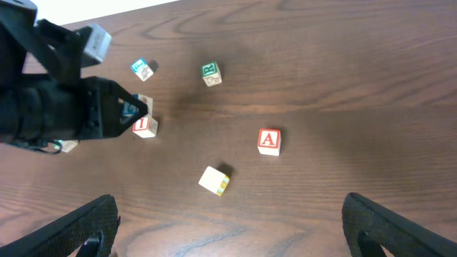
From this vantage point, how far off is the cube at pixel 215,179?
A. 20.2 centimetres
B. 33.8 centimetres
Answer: B
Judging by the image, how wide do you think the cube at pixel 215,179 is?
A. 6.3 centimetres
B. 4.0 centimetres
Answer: B
